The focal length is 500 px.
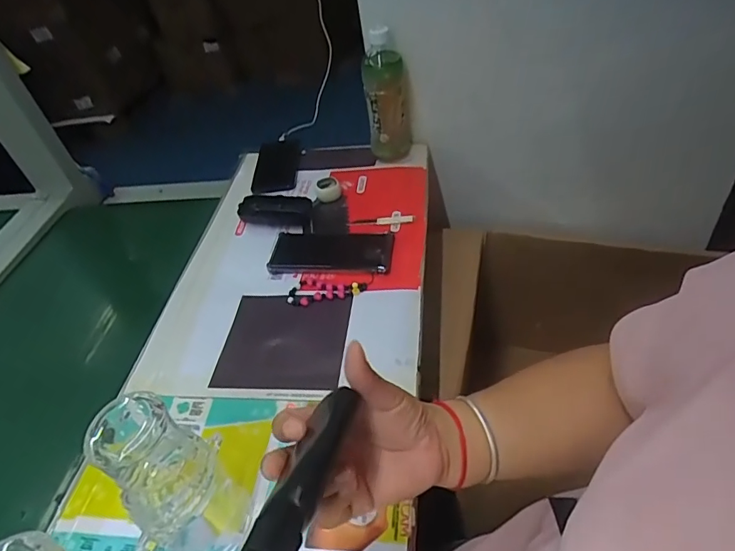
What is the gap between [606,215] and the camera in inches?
41.00

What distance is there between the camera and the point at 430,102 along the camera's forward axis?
0.960 m

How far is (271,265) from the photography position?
26.56 inches

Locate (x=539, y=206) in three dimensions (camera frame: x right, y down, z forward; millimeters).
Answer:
(389, -154, 1119)

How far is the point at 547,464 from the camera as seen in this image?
0.383 meters

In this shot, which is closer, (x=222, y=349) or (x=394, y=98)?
(x=222, y=349)

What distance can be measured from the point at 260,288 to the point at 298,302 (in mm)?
64

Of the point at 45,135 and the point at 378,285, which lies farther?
the point at 45,135

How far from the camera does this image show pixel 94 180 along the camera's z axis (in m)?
0.955

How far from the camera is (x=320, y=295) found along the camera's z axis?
0.623 metres

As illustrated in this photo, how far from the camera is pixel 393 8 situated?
0.608 m

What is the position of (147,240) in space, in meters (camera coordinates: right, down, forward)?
(-0.419, -0.067, 0.946)

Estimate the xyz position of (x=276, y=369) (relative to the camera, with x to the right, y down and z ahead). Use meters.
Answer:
(-0.105, 0.108, 0.570)

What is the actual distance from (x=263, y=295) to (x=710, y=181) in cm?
92.5

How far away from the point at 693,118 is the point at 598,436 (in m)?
0.745

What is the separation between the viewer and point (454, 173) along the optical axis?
1026 millimetres

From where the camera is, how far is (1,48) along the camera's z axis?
2.523 feet

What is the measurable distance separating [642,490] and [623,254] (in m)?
0.659

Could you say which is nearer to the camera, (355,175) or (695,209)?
(355,175)

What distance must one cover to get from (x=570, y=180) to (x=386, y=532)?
84.5 centimetres

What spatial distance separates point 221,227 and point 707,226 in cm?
101.9

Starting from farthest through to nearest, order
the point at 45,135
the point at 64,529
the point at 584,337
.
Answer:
the point at 584,337, the point at 45,135, the point at 64,529

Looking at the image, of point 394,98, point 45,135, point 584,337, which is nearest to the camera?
point 394,98
